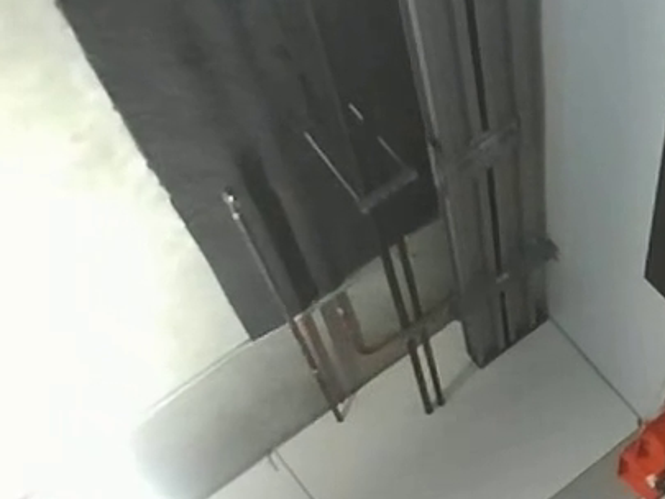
In camera coordinates, the spot at pixel (23,414) has a depth of 15.7 ft.
The 3D distance between the spot at pixel (233,278) and the spot at pixel (299,389) comes to 3.3 ft.
The vector from the spot at pixel (50,355) to the spot at pixel (370,25) has a length of 5.4 ft.
Along the camera's viewing axis, the spot at pixel (442,163) is 16.1 ft out.
Measured from the camera, the spot at pixel (370,25) is 14.1 ft away.
The distance from the camera to the spot at pixel (233,278) exceeds that to the spot at pixel (158,58) by 3.1 ft.
Of the spot at pixel (299,389) and the spot at pixel (50,355), the camera is farther from the spot at pixel (299,389).
